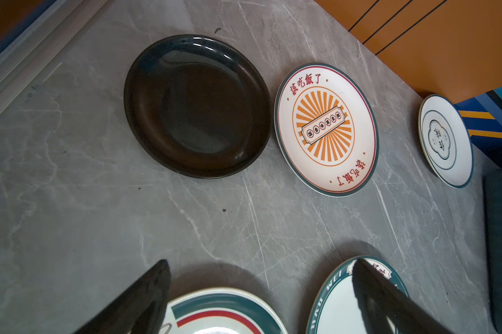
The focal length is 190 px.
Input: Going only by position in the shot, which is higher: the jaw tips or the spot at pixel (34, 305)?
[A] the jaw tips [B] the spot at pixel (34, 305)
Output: [A] the jaw tips
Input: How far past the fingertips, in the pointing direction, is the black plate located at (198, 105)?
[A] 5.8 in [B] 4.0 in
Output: [A] 5.8 in
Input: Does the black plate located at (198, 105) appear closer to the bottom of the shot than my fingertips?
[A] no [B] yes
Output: [A] no
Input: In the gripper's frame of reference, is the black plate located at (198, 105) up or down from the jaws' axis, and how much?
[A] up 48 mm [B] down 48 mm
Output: [A] up 48 mm
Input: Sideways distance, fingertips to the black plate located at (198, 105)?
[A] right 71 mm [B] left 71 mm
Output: [B] left 71 mm
